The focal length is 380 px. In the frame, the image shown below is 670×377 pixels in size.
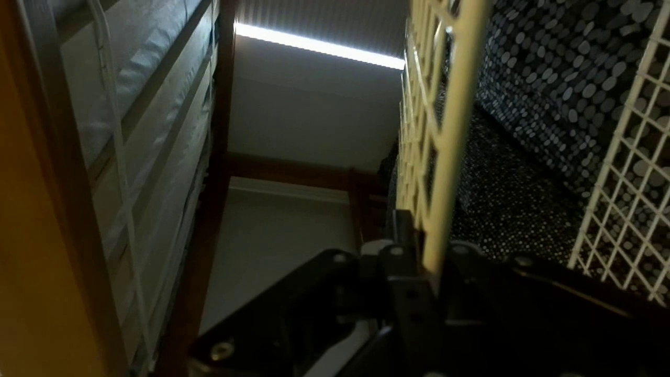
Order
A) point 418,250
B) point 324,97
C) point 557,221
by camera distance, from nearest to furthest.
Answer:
1. point 418,250
2. point 557,221
3. point 324,97

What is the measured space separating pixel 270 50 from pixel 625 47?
0.943 meters

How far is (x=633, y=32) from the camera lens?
575 mm

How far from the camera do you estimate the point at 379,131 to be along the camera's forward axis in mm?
1494

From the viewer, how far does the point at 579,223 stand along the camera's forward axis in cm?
59.0

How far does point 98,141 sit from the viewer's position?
0.393 m

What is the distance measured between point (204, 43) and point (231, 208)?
2.102ft

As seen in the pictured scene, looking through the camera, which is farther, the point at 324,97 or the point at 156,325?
the point at 324,97

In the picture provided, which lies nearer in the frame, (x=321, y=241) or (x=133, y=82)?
(x=133, y=82)

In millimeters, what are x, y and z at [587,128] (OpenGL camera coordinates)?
(405, 101, -622)

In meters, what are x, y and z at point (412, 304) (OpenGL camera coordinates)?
(0.018, -0.028, -0.092)

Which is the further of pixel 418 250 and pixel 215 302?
pixel 215 302

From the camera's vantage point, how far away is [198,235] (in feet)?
3.889

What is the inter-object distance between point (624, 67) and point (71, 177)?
70.1 centimetres

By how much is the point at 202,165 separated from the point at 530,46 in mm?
930

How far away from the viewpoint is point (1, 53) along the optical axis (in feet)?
0.561

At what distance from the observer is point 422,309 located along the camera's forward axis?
91mm

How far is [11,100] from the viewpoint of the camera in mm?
186

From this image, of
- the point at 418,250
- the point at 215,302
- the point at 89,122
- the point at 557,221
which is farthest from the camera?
the point at 215,302

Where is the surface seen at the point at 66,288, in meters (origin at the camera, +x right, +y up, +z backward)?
(-0.199, -0.072, -0.282)

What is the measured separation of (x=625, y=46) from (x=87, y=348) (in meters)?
0.784

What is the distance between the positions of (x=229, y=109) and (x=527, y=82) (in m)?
0.937

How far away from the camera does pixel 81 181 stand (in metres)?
0.260
